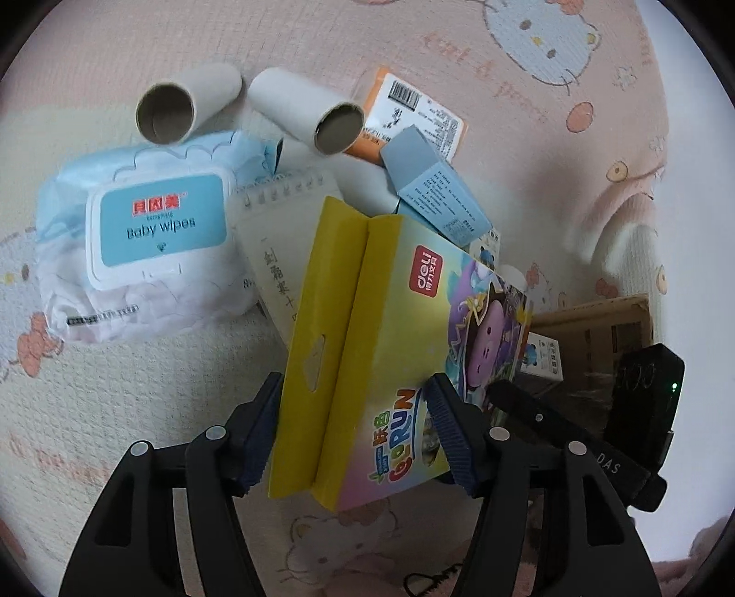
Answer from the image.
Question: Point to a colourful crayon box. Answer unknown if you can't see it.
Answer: column 381, row 349

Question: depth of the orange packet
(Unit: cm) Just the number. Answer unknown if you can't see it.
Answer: 19.6

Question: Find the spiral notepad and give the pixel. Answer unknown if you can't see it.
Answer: column 285, row 248

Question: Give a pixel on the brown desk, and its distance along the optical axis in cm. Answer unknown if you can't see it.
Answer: unknown

